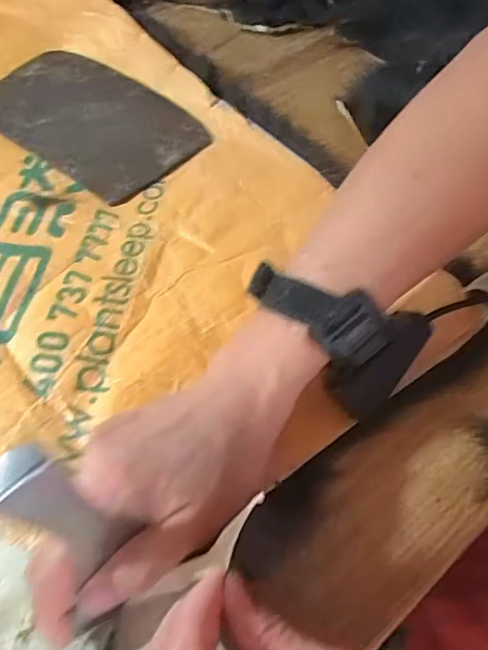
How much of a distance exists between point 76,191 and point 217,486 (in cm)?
28.3

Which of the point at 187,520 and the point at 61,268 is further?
the point at 61,268

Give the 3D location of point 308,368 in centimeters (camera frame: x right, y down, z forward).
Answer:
(3.3, 2.2, 26.5)

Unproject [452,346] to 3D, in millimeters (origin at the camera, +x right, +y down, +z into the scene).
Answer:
(135, 13, 329)

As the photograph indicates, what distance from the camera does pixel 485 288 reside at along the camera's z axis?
330 millimetres

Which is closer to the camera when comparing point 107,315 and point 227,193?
point 107,315

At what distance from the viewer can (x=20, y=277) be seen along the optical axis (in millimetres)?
375

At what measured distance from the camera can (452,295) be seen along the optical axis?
1.083 feet

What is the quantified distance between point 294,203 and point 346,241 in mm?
142

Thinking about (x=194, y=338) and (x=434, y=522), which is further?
(x=194, y=338)

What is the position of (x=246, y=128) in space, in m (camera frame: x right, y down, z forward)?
(0.003, -0.174, 0.454)

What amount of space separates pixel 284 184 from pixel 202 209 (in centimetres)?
6.9

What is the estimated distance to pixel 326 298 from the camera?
0.258 meters

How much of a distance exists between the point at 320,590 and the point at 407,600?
0.045m

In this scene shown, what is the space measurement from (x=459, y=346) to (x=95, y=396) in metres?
0.230

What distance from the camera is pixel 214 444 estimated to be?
0.248 metres

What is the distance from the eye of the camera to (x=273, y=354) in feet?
0.865

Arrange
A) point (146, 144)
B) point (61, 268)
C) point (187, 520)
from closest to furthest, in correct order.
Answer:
1. point (187, 520)
2. point (61, 268)
3. point (146, 144)

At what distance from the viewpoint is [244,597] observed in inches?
8.44

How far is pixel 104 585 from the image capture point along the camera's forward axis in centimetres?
23.6

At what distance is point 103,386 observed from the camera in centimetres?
32.9

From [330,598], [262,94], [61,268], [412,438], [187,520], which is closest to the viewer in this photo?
[187,520]

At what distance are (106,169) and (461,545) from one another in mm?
372
